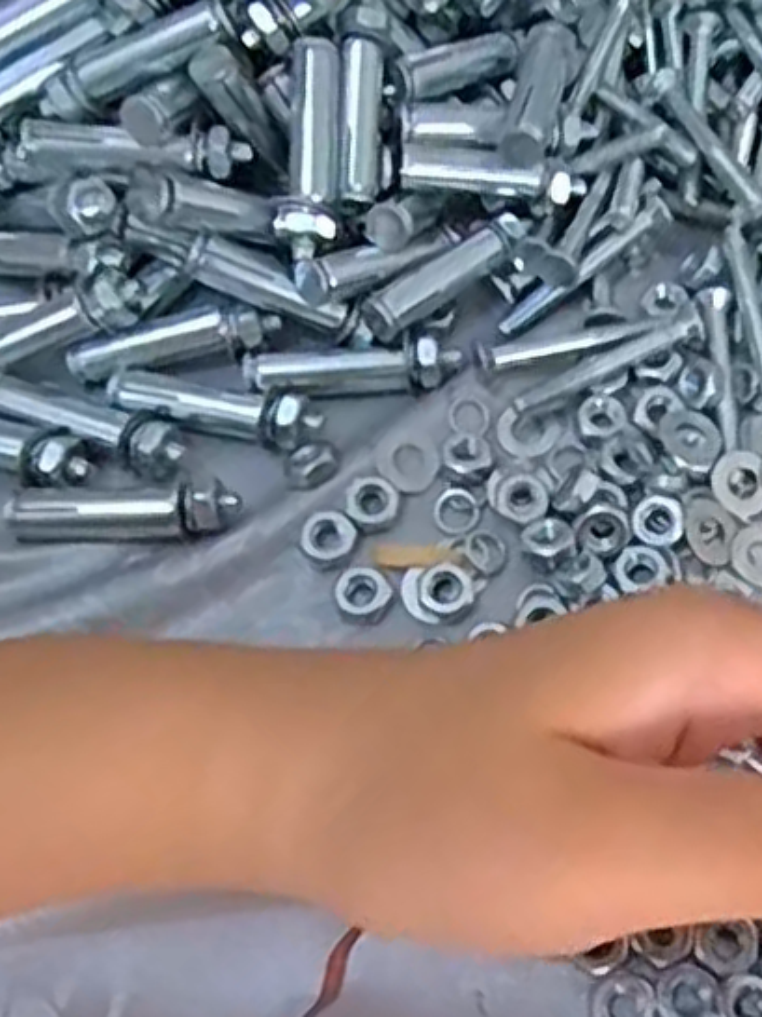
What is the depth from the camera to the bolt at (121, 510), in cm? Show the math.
Edge pixels: (4, 519), (241, 510)
Actual size across the line of sight ≈ 5.8 cm
Size in the image = √((241 − 4)² + (519 − 510)²) = 237 px
Focal length ≈ 1150 px
Depth = focal length × actual size / size in the image = 1150 × 5.8 / 237 = 28.1 cm
